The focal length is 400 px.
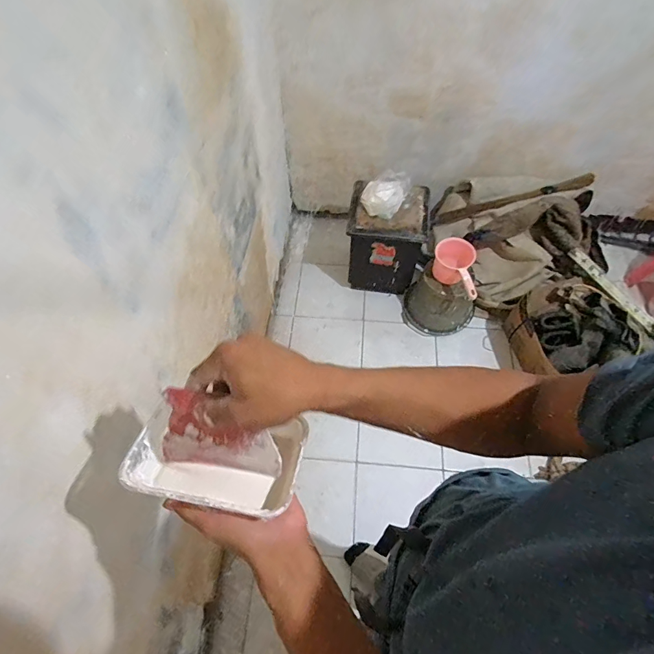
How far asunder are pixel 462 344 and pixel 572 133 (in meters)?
0.853

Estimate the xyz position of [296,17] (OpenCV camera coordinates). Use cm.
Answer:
(-9.5, -96.6, 127.8)

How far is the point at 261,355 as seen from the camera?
1.097 feet

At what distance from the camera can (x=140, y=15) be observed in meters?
0.594

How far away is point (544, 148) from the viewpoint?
5.030 feet

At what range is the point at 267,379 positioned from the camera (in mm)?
326

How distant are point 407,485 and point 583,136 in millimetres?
1392

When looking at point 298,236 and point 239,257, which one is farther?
point 298,236

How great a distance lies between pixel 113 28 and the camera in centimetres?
53.3

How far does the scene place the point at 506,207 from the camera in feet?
5.195

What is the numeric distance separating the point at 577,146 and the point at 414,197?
2.179ft

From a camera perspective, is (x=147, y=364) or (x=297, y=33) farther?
(x=297, y=33)

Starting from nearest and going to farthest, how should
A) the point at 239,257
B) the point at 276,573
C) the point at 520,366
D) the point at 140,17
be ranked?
the point at 276,573, the point at 140,17, the point at 239,257, the point at 520,366

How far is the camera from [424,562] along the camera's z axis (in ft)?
1.459

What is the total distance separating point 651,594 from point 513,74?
1497mm

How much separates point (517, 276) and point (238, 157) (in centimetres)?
110.2

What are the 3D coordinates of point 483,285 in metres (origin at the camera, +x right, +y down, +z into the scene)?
(0.616, -0.162, 1.581)

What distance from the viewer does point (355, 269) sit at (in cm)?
160.5

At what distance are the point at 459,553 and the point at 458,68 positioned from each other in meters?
1.478

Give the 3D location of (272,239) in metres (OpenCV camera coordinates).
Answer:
(-0.230, -0.361, 1.672)

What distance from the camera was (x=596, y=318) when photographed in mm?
1182

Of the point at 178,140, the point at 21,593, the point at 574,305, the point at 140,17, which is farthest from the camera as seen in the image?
the point at 574,305

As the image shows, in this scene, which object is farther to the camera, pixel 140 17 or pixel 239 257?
pixel 239 257
